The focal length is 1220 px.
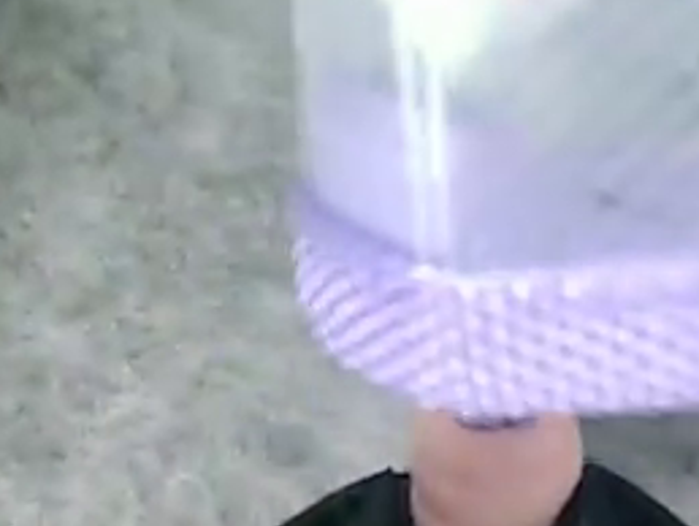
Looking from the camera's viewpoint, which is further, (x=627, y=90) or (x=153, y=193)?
(x=153, y=193)

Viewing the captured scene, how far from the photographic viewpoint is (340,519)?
0.392 ft

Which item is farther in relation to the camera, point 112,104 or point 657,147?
point 112,104

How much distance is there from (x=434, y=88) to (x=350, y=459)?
5.0cm

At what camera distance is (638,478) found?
14.0cm

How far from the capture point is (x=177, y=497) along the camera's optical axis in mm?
150

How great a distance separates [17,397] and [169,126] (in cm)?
3.9

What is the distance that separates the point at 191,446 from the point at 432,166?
0.166 ft

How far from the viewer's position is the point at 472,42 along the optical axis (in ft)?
0.369

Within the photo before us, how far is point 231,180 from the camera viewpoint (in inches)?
5.26

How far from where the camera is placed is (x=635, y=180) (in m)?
0.112

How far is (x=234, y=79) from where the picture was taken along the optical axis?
0.425ft

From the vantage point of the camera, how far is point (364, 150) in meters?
0.123

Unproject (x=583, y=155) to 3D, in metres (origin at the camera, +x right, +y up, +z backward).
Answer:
(0.022, 0.010, -0.113)

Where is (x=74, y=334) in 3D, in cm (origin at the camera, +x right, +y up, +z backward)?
(-3.0, -0.8, -14.4)

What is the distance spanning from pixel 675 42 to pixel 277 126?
0.043 m

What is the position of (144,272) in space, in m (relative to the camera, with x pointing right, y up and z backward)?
(-0.022, -0.001, -0.140)

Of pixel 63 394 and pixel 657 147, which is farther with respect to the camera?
pixel 63 394

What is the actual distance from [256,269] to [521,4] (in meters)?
0.044

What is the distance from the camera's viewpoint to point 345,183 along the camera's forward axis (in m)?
0.128

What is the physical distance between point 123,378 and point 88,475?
0.014m
